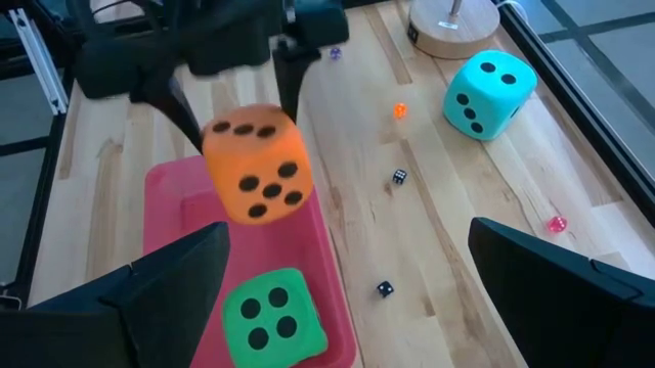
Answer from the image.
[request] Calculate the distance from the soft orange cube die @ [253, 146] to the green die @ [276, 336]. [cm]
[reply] 15.8 cm
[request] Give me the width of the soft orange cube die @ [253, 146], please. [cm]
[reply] 7.7 cm
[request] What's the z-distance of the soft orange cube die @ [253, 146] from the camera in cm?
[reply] 25.8 cm
